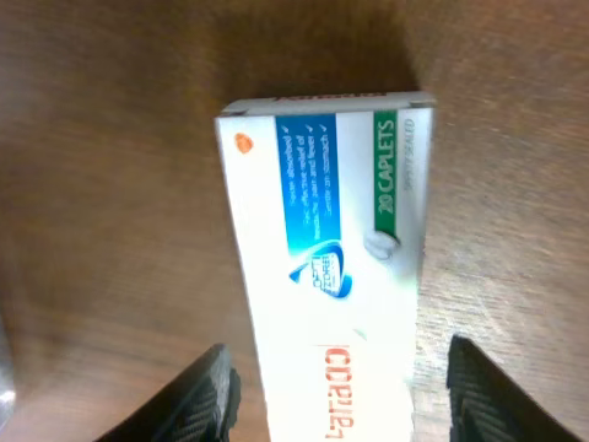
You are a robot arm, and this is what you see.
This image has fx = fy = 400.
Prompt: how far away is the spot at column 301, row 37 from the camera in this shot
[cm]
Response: ~10.9cm

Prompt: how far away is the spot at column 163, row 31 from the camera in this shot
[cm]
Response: ~11.4cm

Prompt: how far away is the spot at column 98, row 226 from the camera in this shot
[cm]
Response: ~14.4cm

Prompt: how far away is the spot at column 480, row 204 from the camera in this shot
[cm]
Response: ~12.2cm

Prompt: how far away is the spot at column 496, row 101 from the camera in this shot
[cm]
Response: ~10.8cm

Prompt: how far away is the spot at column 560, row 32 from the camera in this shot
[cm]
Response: ~9.9cm

